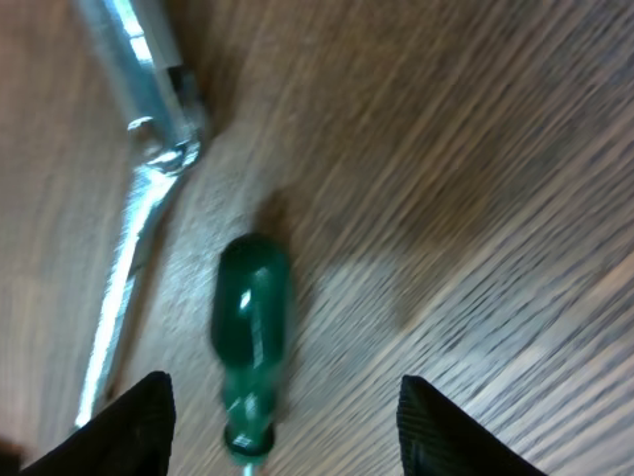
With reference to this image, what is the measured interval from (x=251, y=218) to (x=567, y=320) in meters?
0.074

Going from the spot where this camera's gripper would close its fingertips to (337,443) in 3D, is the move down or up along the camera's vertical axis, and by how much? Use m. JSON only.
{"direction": "down", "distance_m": 0.028}

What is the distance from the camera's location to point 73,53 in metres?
0.092

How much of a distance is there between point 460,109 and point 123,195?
0.081 m

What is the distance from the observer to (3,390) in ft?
0.536

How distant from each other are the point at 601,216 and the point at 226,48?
80 millimetres

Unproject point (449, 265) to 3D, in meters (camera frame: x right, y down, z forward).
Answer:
(0.029, 0.006, 0.096)

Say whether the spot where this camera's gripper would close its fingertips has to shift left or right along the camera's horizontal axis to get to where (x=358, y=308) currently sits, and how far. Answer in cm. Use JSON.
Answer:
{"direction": "right", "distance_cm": 1.7}

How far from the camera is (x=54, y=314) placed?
13.4 cm

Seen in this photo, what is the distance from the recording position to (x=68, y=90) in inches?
3.81

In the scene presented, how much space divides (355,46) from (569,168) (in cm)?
4.6

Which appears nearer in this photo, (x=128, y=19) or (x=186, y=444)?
(x=128, y=19)

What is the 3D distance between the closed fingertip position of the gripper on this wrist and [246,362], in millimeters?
12

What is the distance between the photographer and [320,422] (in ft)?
0.422

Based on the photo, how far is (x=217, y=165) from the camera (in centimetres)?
9.8

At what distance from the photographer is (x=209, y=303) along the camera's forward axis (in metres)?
0.117

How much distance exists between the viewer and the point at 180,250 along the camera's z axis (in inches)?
4.37

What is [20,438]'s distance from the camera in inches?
6.98

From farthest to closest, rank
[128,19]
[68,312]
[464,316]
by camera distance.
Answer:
[68,312]
[464,316]
[128,19]

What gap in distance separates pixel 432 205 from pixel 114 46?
70 millimetres

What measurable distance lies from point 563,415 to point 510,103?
0.254 ft

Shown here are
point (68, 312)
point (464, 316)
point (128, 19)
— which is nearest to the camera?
point (128, 19)

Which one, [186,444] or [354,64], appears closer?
[354,64]

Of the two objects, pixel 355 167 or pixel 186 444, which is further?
pixel 186 444

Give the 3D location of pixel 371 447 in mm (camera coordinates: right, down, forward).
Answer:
(16, 62, 129)

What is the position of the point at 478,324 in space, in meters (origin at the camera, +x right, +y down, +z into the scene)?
(0.037, 0.020, 0.102)

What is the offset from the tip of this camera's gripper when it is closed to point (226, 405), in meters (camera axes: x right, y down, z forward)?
(-0.017, 0.011, 0.019)
